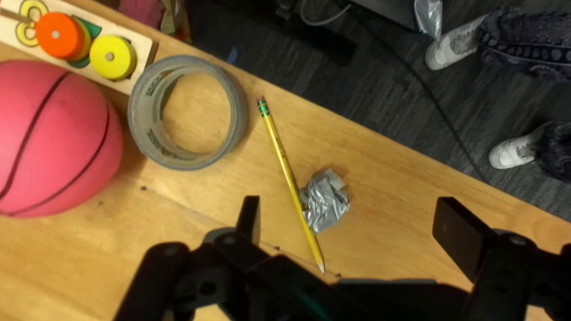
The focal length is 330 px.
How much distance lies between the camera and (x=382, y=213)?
0.320m

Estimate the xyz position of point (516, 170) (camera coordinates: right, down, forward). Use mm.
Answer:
(832, 29, 1189)

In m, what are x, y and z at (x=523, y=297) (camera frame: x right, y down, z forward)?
(0.060, 0.035, 0.084)

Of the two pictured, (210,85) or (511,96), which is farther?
(511,96)

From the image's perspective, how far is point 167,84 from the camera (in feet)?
0.975

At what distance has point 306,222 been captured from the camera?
1.034 feet

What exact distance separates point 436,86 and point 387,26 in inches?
10.68

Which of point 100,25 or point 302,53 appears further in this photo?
point 302,53

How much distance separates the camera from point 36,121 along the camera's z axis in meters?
0.209

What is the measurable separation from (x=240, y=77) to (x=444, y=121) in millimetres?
1057

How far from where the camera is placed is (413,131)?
1173 mm

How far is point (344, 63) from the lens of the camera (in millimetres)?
1122

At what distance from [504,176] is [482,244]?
50.74 inches

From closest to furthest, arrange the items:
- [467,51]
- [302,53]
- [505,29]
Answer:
1. [505,29]
2. [467,51]
3. [302,53]

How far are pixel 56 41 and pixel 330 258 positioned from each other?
309mm

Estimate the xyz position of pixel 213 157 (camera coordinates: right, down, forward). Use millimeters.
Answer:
(-60, -4, 268)

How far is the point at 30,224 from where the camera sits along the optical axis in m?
0.333

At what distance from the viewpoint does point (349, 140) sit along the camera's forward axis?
1.012 feet

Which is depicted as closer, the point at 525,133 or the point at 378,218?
the point at 378,218

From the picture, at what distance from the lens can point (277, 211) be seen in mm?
322

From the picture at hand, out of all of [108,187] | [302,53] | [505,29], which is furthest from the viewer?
[302,53]

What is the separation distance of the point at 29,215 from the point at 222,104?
0.565 ft

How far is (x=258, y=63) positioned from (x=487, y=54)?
70.1 centimetres
